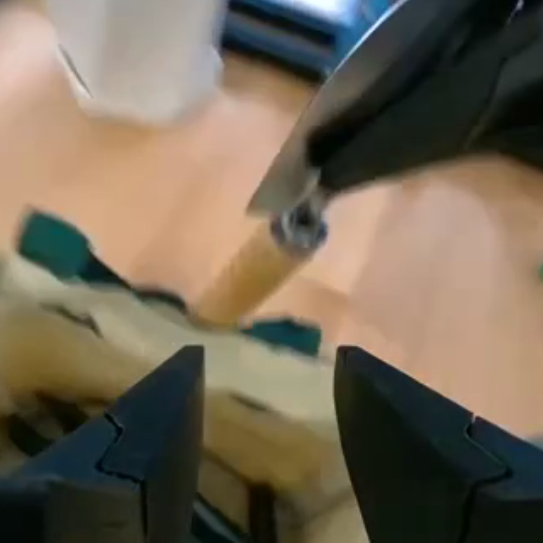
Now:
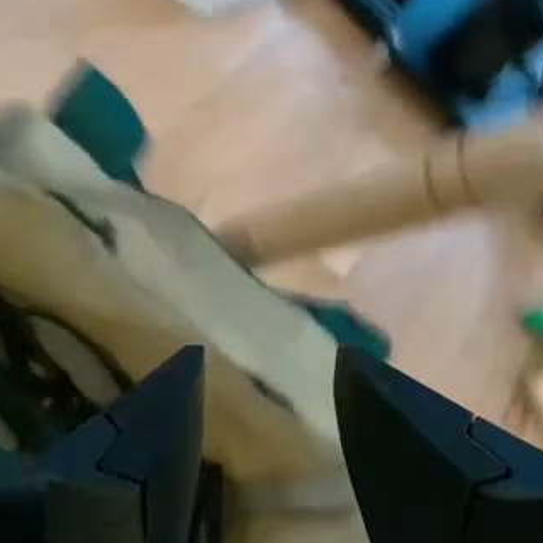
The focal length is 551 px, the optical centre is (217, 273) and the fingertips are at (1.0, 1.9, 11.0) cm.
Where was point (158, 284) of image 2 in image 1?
[133, 348]
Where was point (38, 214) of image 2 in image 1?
[43, 323]
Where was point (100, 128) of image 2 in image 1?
[53, 250]
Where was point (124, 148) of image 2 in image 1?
[74, 259]
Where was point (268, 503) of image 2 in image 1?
[318, 502]
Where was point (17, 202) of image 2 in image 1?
[24, 318]
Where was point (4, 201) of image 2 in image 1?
[12, 319]
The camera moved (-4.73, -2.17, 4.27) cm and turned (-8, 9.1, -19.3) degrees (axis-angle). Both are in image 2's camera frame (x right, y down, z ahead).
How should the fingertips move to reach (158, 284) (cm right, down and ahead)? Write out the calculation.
In image 1: (133, 348)
Lens distortion: small
Without the rotation = (133, 348) rotated by (8, -9.1, 19.3) degrees = (35, 225)
Parallax in x = 35 - 158 = -123 px
Pixels from centre = 35 - 217 = -182 px
Depth = (focal length × move right - pixels from centre × move ahead) / parallax = (551 × (-4.73) - (-182) × 4.27) / (-123) = (-2606.23 - (-777.14)) / (-123) = -1829.09 / (-123) = 14.9 cm
Right of the camera = (x - centre x) × depth / focal length = (158 - 217) × 14.9 / 551 = -1.6 cm
Down from the camera = (y - centre y) × depth / focal length = (284 - 273) × 14.9 / 551 = 0.3 cm
Offset = (right, down, depth) - fingertips = (-1.6, 0.3, 14.9) - (1.0, 1.9, 11.0) = (-2.6, -1.6, 3.9) cm
Between the fingers? no
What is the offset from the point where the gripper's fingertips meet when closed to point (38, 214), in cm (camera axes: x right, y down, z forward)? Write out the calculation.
In image 1: (43, 323)
Lens distortion: small
Without the rotation = (43, 323) rotated by (8, -9.1, 19.3) degrees = (-53, 168)
Parallax in x = -53 - 38 = -91 px
Pixels from centre = -53 - 217 = -270 px
Depth = (focal length × move right - pixels from centre × move ahead) / parallax = (551 × (-4.73) - (-270) × 4.27) / (-91) = (-2606.23 - (-1152.9)) / (-91) = -1453.33 / (-91) = 16.0 cm
Right of the camera = (x - centre x) × depth / focal length = (38 - 217) × 16.0 / 551 = -5.2 cm
Down from the camera = (y - centre y) × depth / focal length = (214 - 273) × 16.0 / 551 = -1.7 cm
Offset = (right, down, depth) - fingertips = (-5.2, -1.7, 16.0) - (1.0, 1.9, 11.0) = (-6.2, -3.6, 5.0) cm
Between the fingers? no
